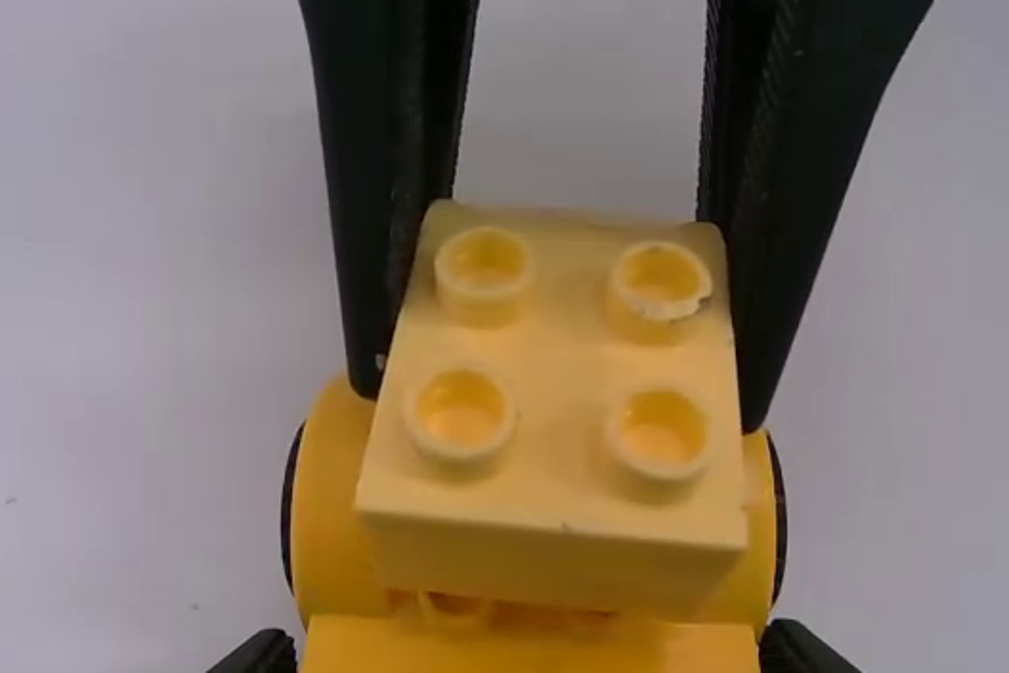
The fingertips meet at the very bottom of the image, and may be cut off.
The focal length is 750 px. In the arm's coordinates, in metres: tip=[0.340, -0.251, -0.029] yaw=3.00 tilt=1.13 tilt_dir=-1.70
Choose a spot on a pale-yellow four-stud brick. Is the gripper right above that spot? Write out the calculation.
Pale-yellow four-stud brick: at (555, 354)
Where the gripper would land: (526, 668)
Gap right in the picture ≈ 0.004 m
Gap up in the picture ≈ 0.017 m
Picture right, in the arm's axes = (cos(yaw), sin(yaw)) = (cos(3.00), sin(3.00)) = (-0.990, 0.141)
Picture up, in the arm's axes = (-sin(yaw), cos(yaw)) = (-0.141, -0.990)
Move = gap right × picture right + gap up × picture up = 0.004 × (-0.990, 0.141) + 0.017 × (-0.141, -0.990) = (-0.006, -0.016) m
Target = tip + move = (0.340, -0.251) + (-0.006, -0.016) = (0.334, -0.267) m
Length of the move = √((-0.006)² + (-0.016)²) = 0.017 m
Lined up (within 0.02 m)? 0.017 < 0.02, so yes
